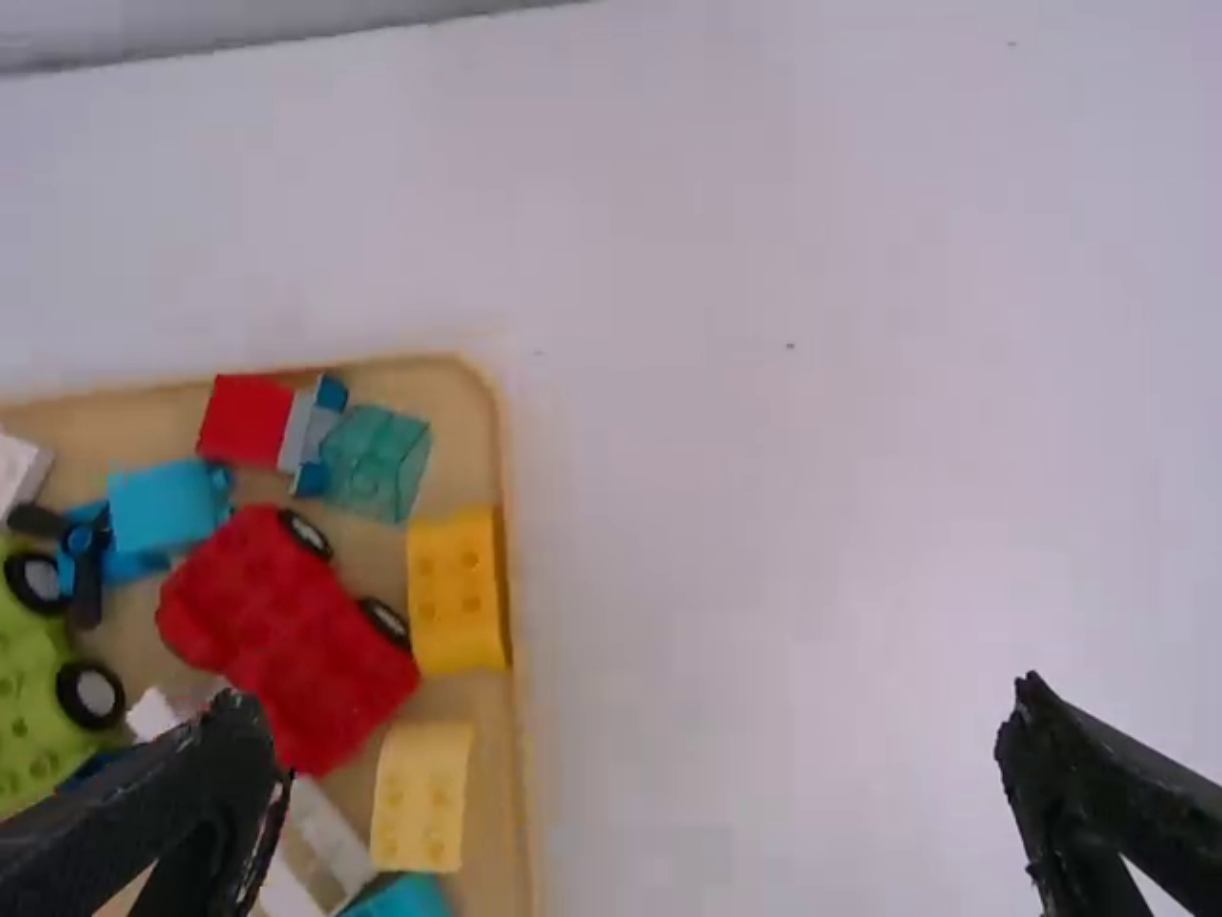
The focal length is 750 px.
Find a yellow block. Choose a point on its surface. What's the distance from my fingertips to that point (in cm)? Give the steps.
Where the fingertips would meet: pixel (631, 736), depth ~ 9.5 cm
Yellow block: pixel (422, 763), depth ~ 26.4 cm
Forward = object depth - fingertip depth = 26.4 - 9.5 = 16.9 cm
Right of the fingertips ~ -7.3 cm
Down from the fingertips ~ 7.1 cm
Distance = sqrt(forward**2 + right**2 + down**2) = sqrt(16.9**2 + (-7.3)**2 + 7.1**2) = 19.7 cm
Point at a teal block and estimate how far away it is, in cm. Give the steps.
Location: (375, 453)
Opposite edges: (354, 513), (388, 411)
Size in the image = sqrt((388 - 354)**2 + (513 - 411)**2) = 108 px
True size ~ 4.3 cm
Depth = focal length * true size / size in the image = 750 * 4.3 / 108 = 29.9 cm
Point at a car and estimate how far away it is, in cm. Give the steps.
Location: (256, 610)
Opposite edges: (202, 545), (375, 726)
Size in the image = sqrt((375 - 202)**2 + (726 - 545)**2) = 250 px
True size ~ 9.4 cm
Depth = focal length * true size / size in the image = 750 * 9.4 / 250 = 28.2 cm
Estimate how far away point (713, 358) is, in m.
0.31
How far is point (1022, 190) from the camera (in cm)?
31.9
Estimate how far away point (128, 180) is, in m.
0.34
